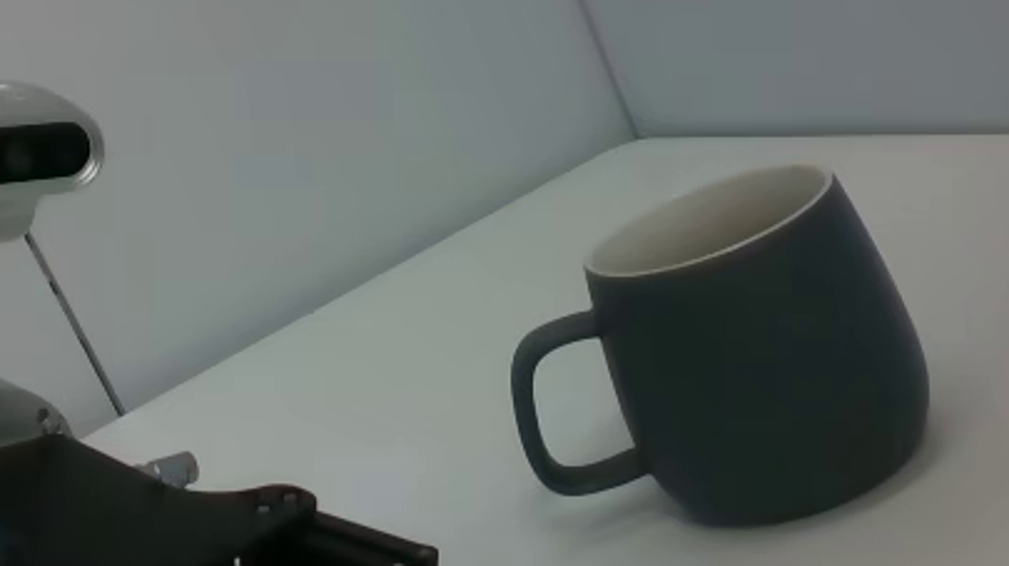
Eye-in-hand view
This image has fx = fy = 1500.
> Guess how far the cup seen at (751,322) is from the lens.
It's roughly 442 millimeters from the lens.
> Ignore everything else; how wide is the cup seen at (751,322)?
I'd put it at 133 millimeters.
